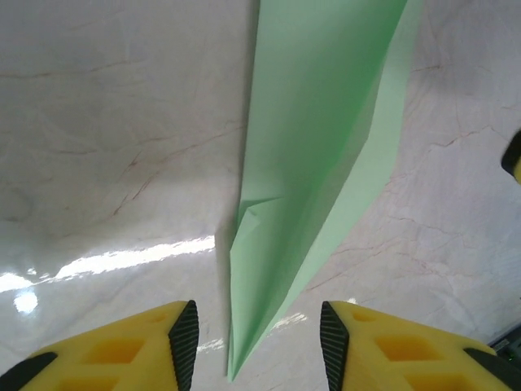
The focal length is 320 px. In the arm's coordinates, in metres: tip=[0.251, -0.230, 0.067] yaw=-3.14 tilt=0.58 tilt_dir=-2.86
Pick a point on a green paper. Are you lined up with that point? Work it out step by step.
Green paper: pixel (334, 57)
Where the gripper would land: (193, 250)
Error right in the image ≈ 0.070 m
Error up in the image ≈ 0.078 m
Image right, in the arm's axes = (cos(yaw), sin(yaw)) = (cos(-3.14), sin(-3.14)) = (-1.000, -0.002)
Image up, in the arm's axes = (-sin(yaw), cos(yaw)) = (0.002, -1.000)
Move = error right · image right + error up · image up = 0.070 · (-1.000, -0.002) + 0.078 · (0.002, -1.000) = (-0.070, -0.078) m
Target = tip + move = (0.251, -0.230) + (-0.070, -0.078) = (0.181, -0.308) m
Length of the move = √((-0.070)² + (-0.078)²) = 0.105 m
Lined up (within 0.02 m)? 0.105 ≥ 0.02, so no
